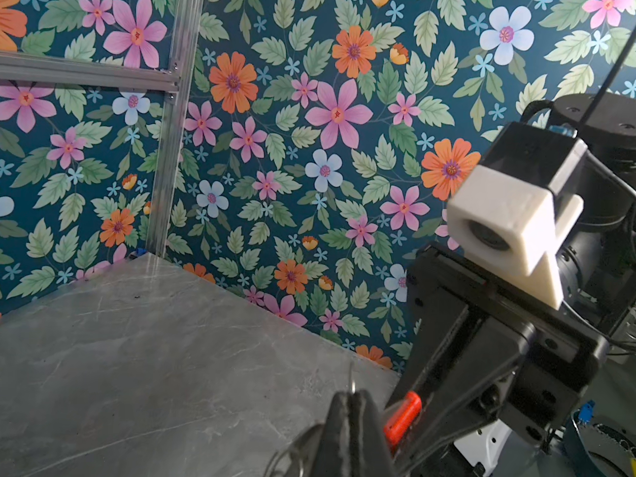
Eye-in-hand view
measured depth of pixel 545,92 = 22.0 inches.
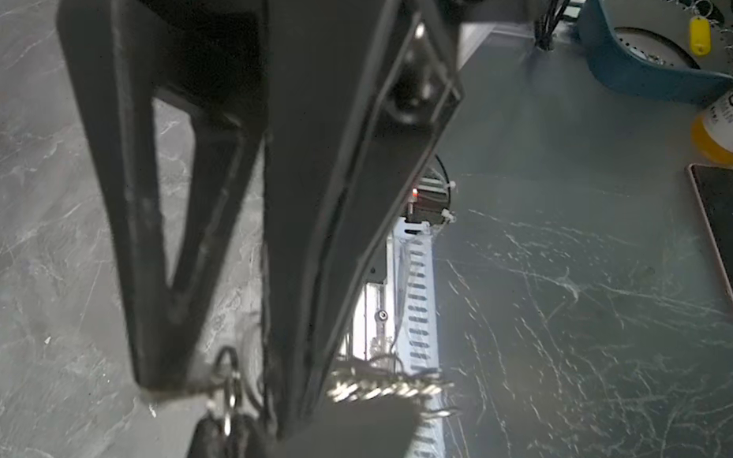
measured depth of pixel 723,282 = 26.5 inches.
